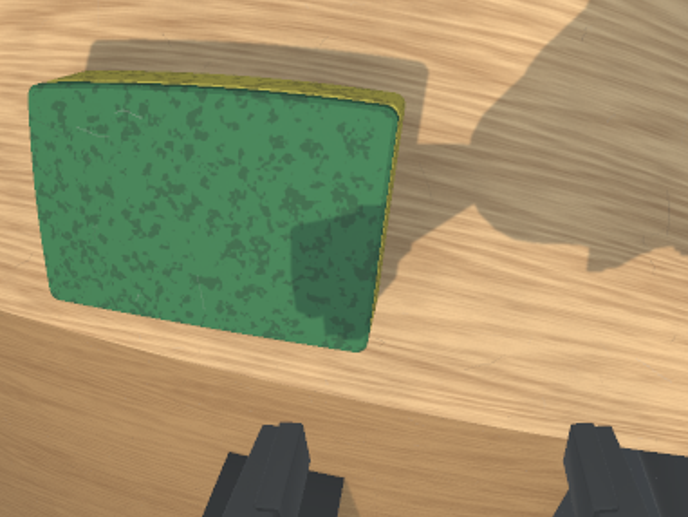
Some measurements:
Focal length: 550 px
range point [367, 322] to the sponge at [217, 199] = 52mm
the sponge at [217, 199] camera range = 141mm
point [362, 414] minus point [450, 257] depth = 984mm
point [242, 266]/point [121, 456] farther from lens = point [121, 456]
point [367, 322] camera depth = 149mm
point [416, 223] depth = 166mm
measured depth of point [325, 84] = 150mm
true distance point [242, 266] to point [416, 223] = 54mm
